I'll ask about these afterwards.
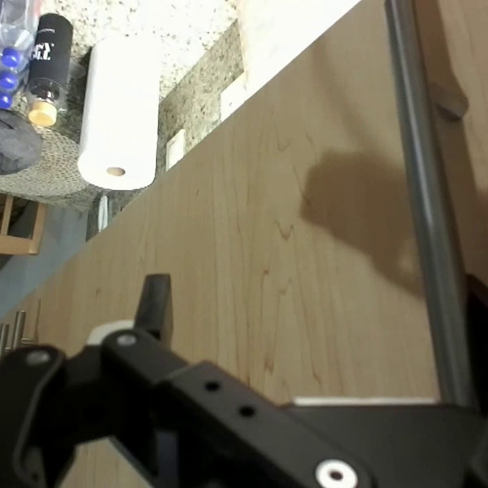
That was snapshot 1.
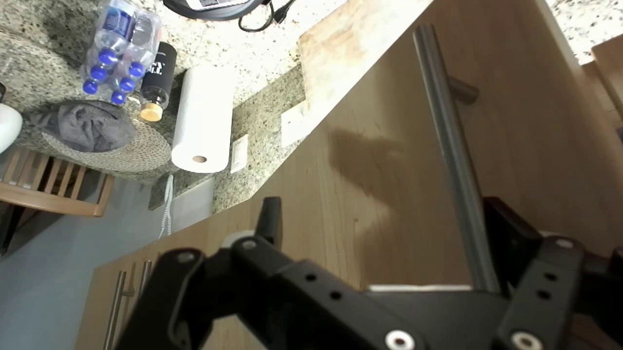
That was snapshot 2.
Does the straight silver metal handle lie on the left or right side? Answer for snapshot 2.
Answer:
left
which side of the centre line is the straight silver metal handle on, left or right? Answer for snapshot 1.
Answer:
right
